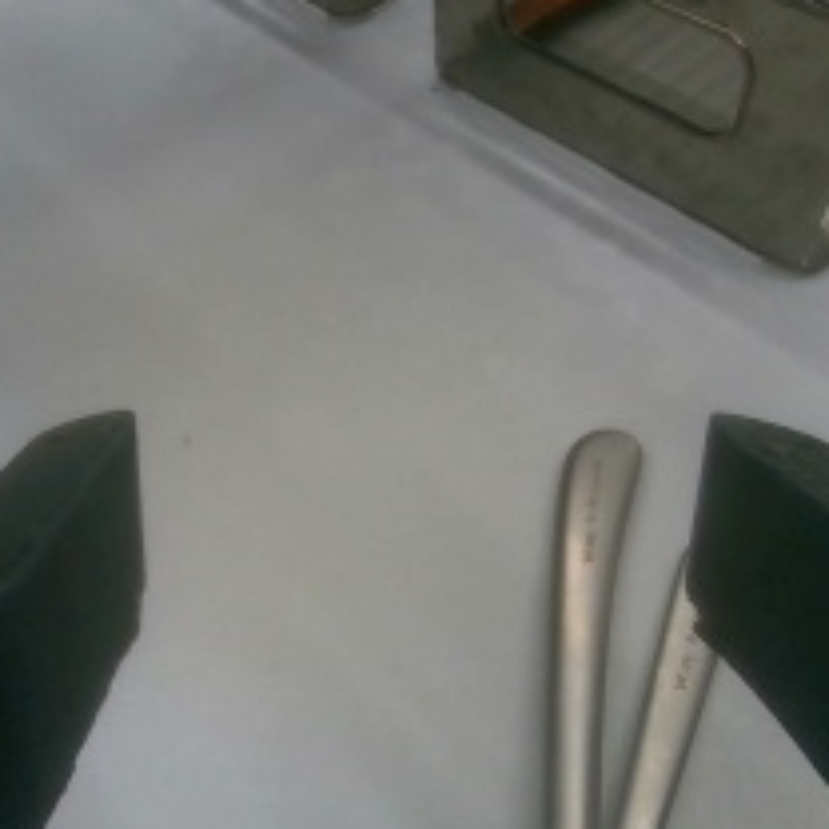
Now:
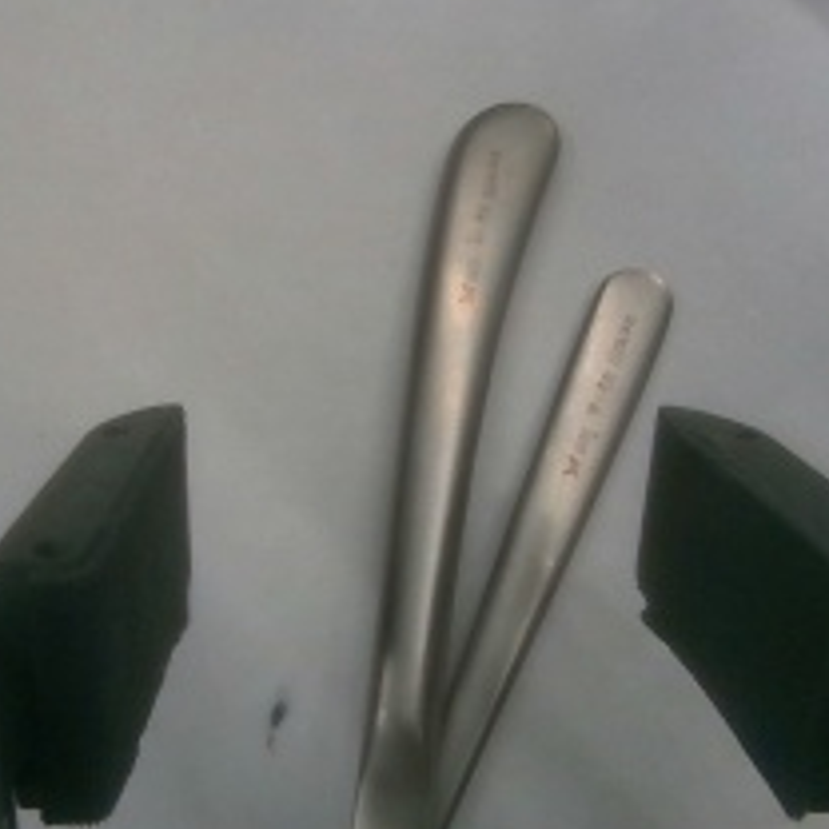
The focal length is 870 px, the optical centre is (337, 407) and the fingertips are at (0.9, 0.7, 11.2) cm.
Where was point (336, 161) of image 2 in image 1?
[483, 468]
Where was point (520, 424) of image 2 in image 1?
[636, 651]
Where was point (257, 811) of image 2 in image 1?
out of view
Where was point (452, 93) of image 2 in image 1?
[562, 424]
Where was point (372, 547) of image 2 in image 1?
[532, 745]
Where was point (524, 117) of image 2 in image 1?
[615, 438]
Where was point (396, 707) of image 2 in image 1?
out of view
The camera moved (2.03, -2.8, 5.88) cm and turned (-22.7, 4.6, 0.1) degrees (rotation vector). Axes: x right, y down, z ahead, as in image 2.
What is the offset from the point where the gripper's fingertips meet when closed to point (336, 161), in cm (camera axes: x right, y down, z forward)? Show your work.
Match in image 1: (483, 468)
Lens distortion: small
Corrected for the turn = (483, 468) rotated by (22.7, -4.6, -0.1) degrees = (417, 114)
Disparity in x = 417 − 336 = 81 px
Pixels from centre = 417 − 337 = 80 px
Depth = (focal length × move right − pixels from centre × move ahead) / disparity = (870 × 2.03 − 80 × 5.88) / 81 = (1766.1 − 470.4) / 81 = 1295.7 / 81 = 16.0 cm
Right of the camera = (x − centre x) × depth / focal length = (336 − 337) × 16.0 / 870 = 0.0 cm
Down from the camera = (y − centre y) × depth / focal length = (161 − 407) × 16.0 / 870 = -4.5 cm
Offset = (right, down, depth) − fingertips = (0.0, -4.5, 16.0) − (0.9, 0.7, 11.2) = (-0.9, -5.2, 4.8) cm
Between the fingers? no
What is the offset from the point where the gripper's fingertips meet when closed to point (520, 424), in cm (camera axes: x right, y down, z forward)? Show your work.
Match in image 1: (636, 651)
Lens distortion: small
Corrected for the turn = (636, 651) rotated by (22.7, -4.6, -0.1) degrees = (552, 298)
Disparity in y = 298 − 424 = -126 px
Pixels from centre = 298 − 407 = -109 px
Depth = (focal length × move down − pixels from centre × move ahead) / disparity = (870 × (-2.8) − (-109) × 5.88) / (-126) = (-2436 − (-640.92)) / (-126) = -1795.08 / (-126) = 14.2 cm
Right of the camera = (x − centre x) × depth / focal length = (520 − 337) × 14.2 / 870 = 3.0 cm
Down from the camera = (y − centre y) × depth / focal length = (424 − 407) × 14.2 / 870 = 0.3 cm
Offset = (right, down, depth) − fingertips = (3.0, 0.3, 14.2) − (0.9, 0.7, 11.2) = (2.1, -0.4, 3.0) cm
Between the fingers? no
